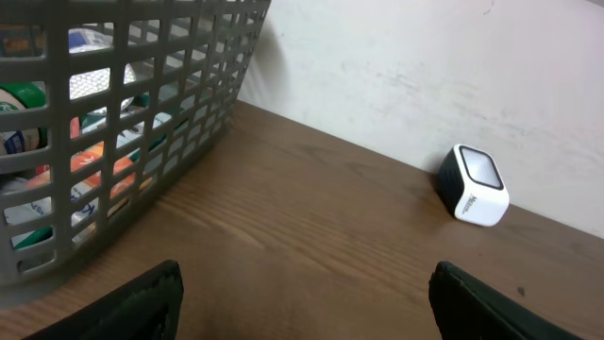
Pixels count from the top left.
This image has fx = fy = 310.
Ignoring sideways offset, the grey basket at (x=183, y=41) is ahead of the fingertips along the tool axis by 16.9 cm.
In the photo, the grey basket is found to the left of the gripper.
